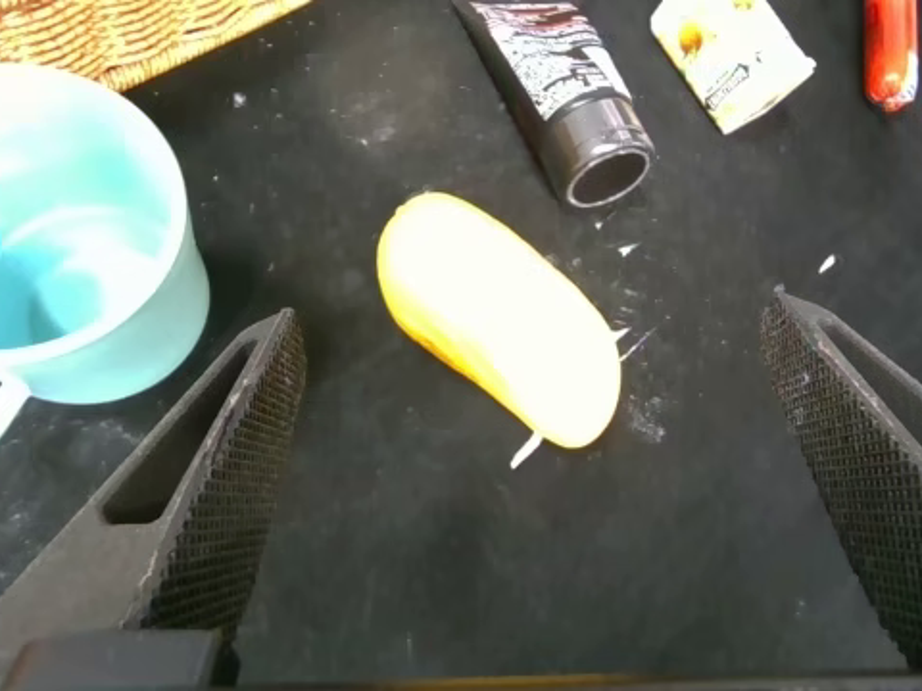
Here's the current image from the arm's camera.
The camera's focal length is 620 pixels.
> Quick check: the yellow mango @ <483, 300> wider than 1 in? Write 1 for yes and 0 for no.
1
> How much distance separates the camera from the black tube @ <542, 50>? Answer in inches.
11.6
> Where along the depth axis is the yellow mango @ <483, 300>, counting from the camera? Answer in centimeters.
23.4
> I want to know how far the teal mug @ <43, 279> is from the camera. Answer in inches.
9.1
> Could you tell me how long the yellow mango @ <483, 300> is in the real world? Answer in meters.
0.114
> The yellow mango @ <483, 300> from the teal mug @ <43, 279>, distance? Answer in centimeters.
16.5
